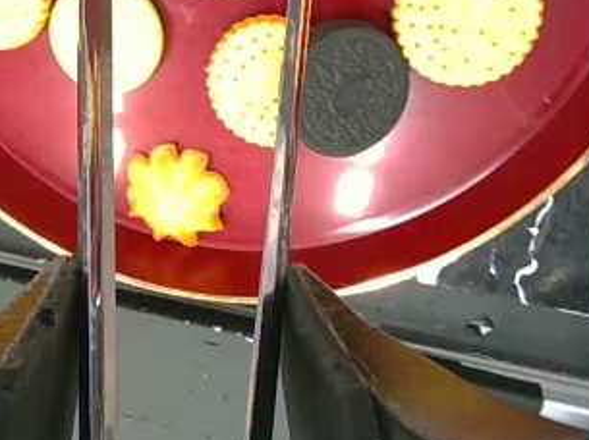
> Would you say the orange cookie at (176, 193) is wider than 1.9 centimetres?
yes
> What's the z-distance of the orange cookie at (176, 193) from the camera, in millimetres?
303 millimetres
